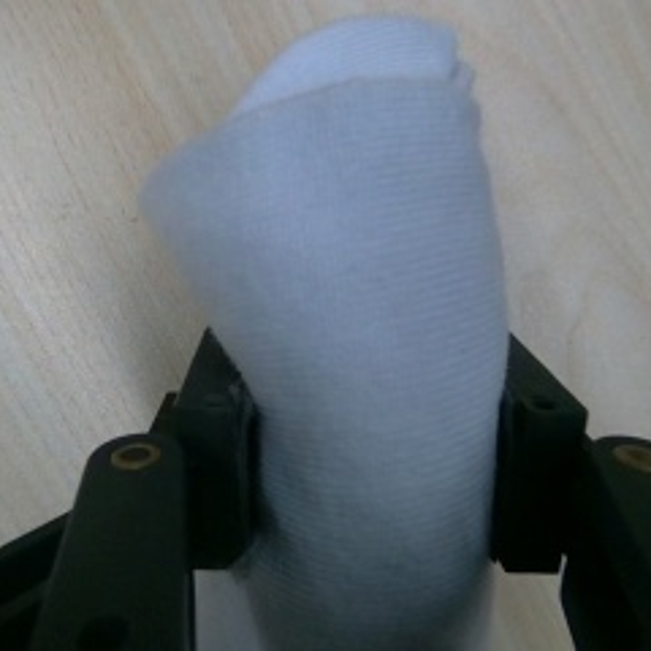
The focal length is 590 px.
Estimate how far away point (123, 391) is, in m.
0.116
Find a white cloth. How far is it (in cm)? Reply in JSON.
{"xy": [318, 207], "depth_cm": 7.3}
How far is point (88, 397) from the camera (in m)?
0.115
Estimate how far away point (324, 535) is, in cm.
8.0
